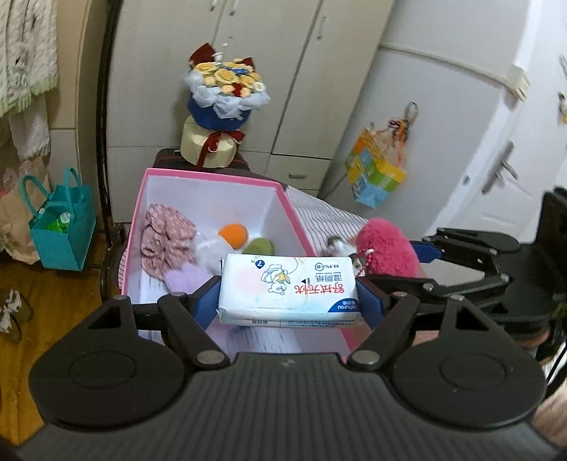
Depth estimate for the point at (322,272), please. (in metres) Estimated at 0.146 m.
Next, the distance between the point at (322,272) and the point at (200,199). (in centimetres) I get 28.5 cm.
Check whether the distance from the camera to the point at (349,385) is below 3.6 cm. Nope.
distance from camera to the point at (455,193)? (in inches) It's about 28.4 in away.
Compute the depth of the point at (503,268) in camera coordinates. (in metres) About 0.152 m.
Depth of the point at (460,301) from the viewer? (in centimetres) 8.3 cm, roughly.
